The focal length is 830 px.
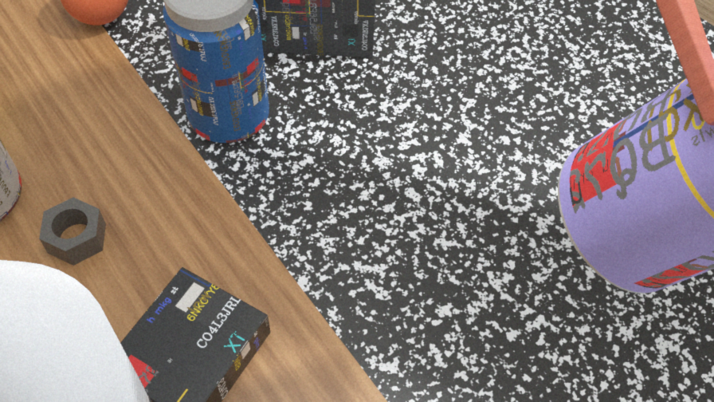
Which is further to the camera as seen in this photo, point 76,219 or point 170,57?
point 170,57

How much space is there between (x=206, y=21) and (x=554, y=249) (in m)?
0.29

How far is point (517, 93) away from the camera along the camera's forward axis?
2.220 ft

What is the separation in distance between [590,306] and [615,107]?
0.19 meters

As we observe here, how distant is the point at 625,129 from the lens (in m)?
0.24

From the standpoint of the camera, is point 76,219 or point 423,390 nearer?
point 423,390

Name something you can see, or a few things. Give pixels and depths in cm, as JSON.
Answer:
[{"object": "nut", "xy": [66, 219], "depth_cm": 58.8}, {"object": "box", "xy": [194, 340], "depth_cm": 51.8}]

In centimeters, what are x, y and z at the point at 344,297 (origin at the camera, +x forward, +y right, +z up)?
(57.0, -0.9, -6.7)

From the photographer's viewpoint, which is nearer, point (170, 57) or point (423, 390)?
point (423, 390)

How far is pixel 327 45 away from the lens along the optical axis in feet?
2.25

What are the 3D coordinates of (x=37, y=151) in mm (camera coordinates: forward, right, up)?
(633, -245, 38)

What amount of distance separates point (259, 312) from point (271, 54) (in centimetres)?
25.6

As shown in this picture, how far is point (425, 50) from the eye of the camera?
702mm

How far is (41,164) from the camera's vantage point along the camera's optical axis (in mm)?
626

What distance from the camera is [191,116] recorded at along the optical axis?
2.051ft

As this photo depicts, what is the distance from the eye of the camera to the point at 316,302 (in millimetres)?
568

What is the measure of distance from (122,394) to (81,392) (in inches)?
1.19

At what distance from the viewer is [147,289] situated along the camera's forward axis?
1.866ft
